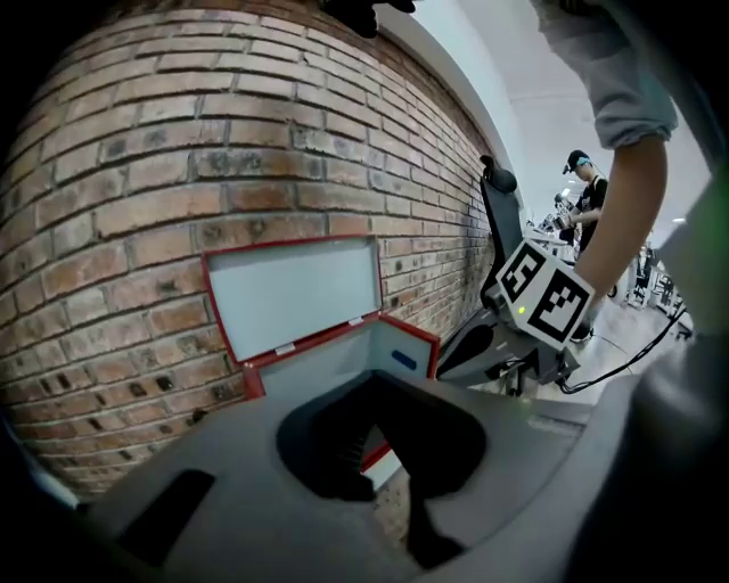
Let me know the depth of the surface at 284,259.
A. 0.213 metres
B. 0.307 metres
B

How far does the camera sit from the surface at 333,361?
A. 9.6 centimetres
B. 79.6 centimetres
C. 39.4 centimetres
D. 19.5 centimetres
C

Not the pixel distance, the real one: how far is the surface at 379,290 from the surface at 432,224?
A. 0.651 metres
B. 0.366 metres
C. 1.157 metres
B

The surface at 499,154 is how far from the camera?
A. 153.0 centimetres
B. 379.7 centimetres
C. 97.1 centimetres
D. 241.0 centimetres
C

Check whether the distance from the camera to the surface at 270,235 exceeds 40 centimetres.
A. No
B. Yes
A

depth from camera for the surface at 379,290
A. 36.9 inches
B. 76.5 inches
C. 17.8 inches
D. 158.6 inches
C

